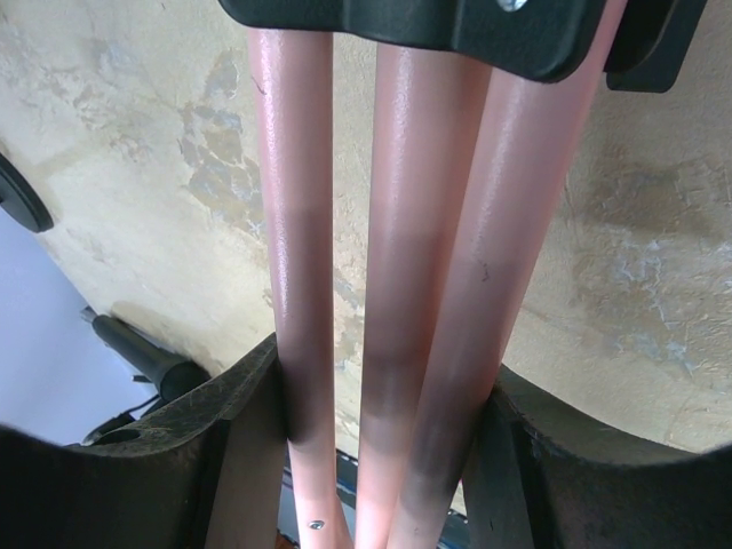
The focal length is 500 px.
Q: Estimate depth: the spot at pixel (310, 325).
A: Roughly 10.2cm
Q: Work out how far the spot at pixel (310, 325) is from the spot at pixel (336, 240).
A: Roughly 14.0cm
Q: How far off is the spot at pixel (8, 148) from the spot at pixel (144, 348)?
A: Roughly 25.1cm
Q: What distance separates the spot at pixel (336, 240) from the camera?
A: Roughly 24.0cm
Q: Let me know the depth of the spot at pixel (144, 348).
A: Roughly 59.4cm
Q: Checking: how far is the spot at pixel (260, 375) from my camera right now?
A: Roughly 10.4cm
